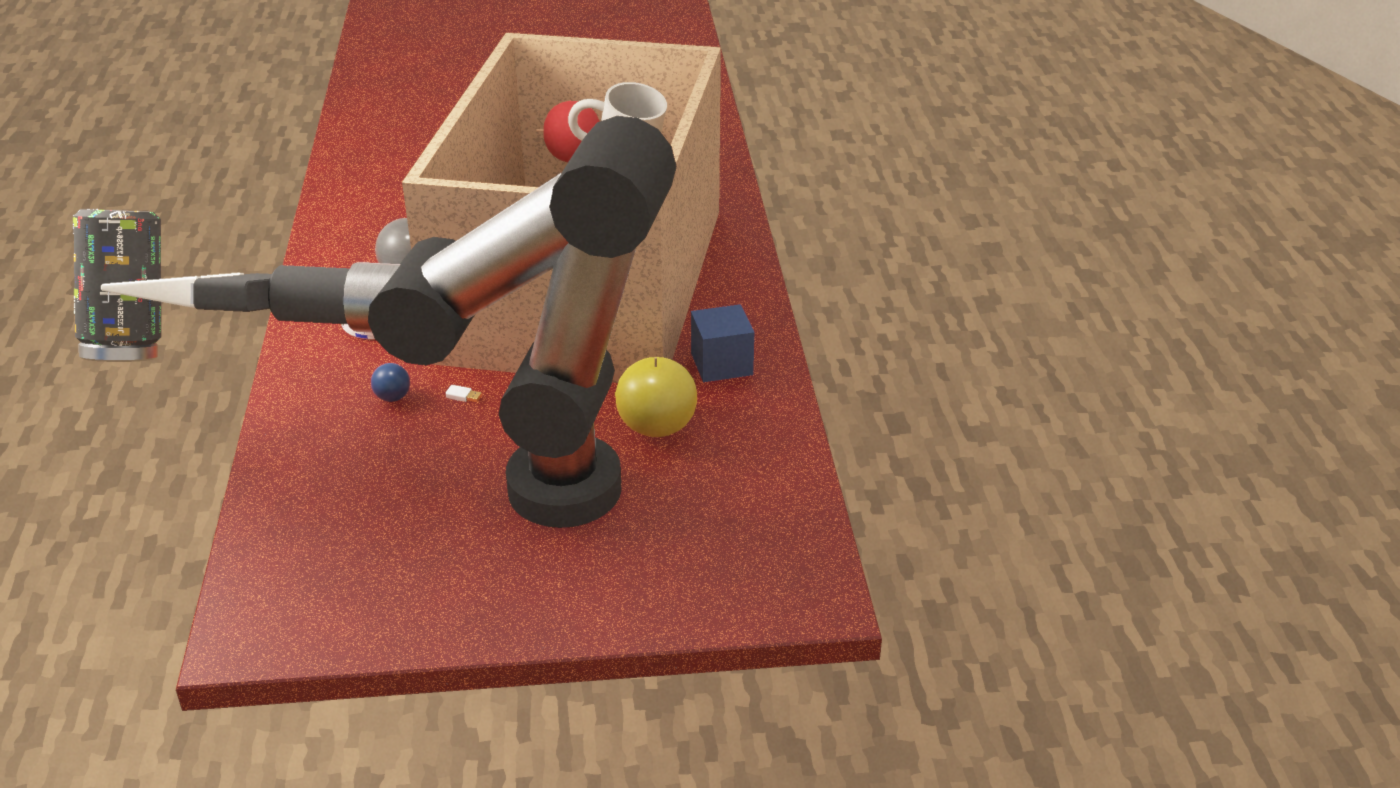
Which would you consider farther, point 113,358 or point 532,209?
point 113,358

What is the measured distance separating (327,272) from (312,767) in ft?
3.507

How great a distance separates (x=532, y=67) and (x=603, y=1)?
0.704m

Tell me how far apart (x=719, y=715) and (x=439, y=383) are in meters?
0.894

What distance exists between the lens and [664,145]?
46.94 inches

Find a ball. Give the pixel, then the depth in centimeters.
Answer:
(390, 382), 148.7 centimeters

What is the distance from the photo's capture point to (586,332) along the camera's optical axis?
1242mm

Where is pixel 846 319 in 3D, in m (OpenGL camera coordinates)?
(0.312, 0.158, -3.089)

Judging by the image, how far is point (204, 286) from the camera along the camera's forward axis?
1.283m

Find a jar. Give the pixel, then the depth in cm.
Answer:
(113, 261), 132.7 cm

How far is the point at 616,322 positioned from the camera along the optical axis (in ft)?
4.903

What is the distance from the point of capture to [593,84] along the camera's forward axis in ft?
5.728

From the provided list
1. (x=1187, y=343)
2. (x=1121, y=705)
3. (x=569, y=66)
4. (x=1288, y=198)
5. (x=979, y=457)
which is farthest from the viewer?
(x=1288, y=198)

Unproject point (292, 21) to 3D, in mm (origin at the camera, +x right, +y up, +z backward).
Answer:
(-1233, 1127, -4394)

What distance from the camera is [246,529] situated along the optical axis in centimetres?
135.4

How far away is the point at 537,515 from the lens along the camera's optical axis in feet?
4.420

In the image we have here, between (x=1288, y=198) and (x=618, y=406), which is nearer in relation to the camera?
(x=618, y=406)

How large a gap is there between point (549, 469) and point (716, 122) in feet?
1.893

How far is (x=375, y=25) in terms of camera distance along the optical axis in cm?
231.8
